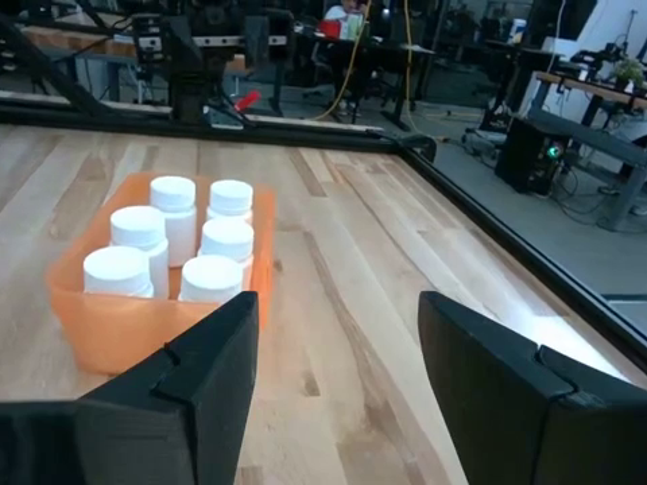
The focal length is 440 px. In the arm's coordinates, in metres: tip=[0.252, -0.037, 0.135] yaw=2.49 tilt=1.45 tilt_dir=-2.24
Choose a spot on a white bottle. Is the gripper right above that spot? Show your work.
White bottle: pixel (138, 229)
Where the gripper would land: below the picture
Error right in the picture ≈ -0.112 m
Error up in the picture ≈ 0.167 m
Picture right, in the arm's axes = (cos(yaw), sin(yaw)) = (cos(2.49), sin(2.49)) = (-0.795, 0.606)
Picture up, in the arm's axes = (-sin(yaw), cos(yaw)) = (-0.606, -0.795)
Move = error right × picture right + error up × picture up = -0.112 × (-0.795, 0.606) + 0.167 × (-0.606, -0.795) = (-0.012, -0.201) m
New position = tip + move = (0.252, -0.037) + (-0.012, -0.201) = (0.240, -0.238) m
Distance to move = √((-0.012)² + (-0.201)²) = 0.201 m
Lined up (within 0.02 m)? 0.201 ≥ 0.02, so no
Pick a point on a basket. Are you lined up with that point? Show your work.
Basket: pixel (119, 328)
Where the gripper would land: below the picture
Error right in the picture ≈ -0.103 m
Error up in the picture ≈ 0.102 m
Picture right, in the arm's axes = (cos(yaw), sin(yaw)) = (cos(2.49), sin(2.49)) = (-0.795, 0.606)
Picture up, in the arm's axes = (-sin(yaw), cos(yaw)) = (-0.606, -0.795)
Move = error right × picture right + error up × picture up = -0.103 × (-0.795, 0.606) + 0.102 × (-0.606, -0.795) = (0.020, -0.144) m
New position = tip + move = (0.252, -0.037) + (0.020, -0.144) = (0.272, -0.181) m
Distance to move = √(0.020² + (-0.144)²) = 0.145 m
Lined up (within 0.02 m)? 0.145 ≥ 0.02, so no
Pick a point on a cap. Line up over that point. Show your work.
Cap: pixel (173, 189)
Where the gripper would land: below the picture
Error right in the picture ≈ -0.108 m
Error up in the picture ≈ 0.232 m
Picture right, in the arm's axes = (cos(yaw), sin(yaw)) = (cos(2.49), sin(2.49)) = (-0.795, 0.606)
Picture up, in the arm's axes = (-sin(yaw), cos(yaw)) = (-0.606, -0.795)
Move = error right × picture right + error up × picture up = -0.108 × (-0.795, 0.606) + 0.232 × (-0.606, -0.795) = (-0.055, -0.250) m
New position = tip + move = (0.252, -0.037) + (-0.055, -0.250) = (0.197, -0.287) m
Distance to move = √((-0.055)² + (-0.250)²) = 0.256 m
Lined up already (within 0.02 m)? 0.256 ≥ 0.02, so no
